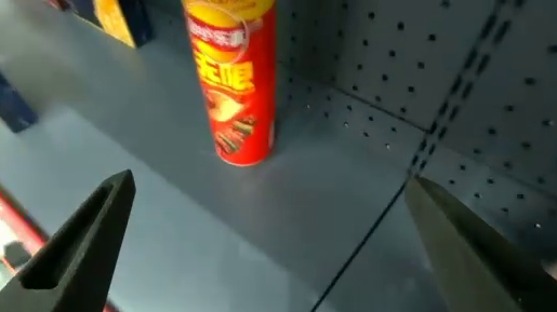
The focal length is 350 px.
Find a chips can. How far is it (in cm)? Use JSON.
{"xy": [230, 25], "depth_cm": 24.2}
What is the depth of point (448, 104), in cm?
28.5
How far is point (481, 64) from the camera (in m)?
0.25
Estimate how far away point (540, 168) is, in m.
0.27
